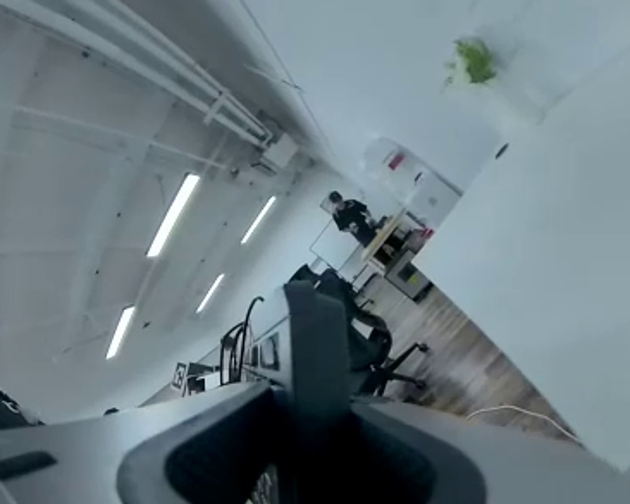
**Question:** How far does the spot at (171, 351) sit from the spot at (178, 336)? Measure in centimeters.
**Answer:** roughly 37 centimeters

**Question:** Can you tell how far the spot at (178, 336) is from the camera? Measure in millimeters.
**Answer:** The depth is 4902 millimeters.

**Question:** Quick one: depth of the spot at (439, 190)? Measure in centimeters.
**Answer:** 183 centimeters or so.

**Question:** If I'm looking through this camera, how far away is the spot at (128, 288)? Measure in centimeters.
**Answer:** Depth: 373 centimeters.

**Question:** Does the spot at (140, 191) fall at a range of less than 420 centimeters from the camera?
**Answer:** yes

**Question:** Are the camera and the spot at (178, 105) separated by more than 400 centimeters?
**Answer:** no

